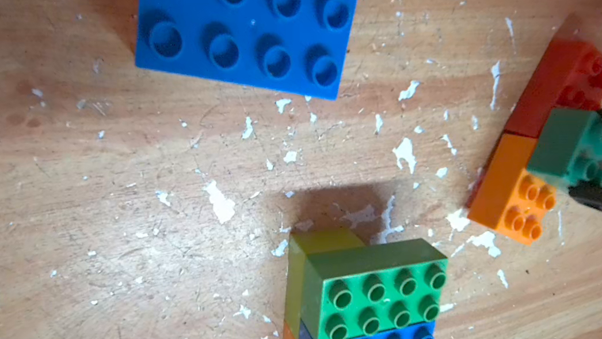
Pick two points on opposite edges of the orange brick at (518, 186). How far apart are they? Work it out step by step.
Actual size ≈ 4.4 cm
Edges: (486, 172), (555, 203)
Size in the image = √((555 - 486)² + (203 - 172)²) = 76 px
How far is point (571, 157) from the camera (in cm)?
18.4
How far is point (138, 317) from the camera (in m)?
0.18
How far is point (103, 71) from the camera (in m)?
0.14
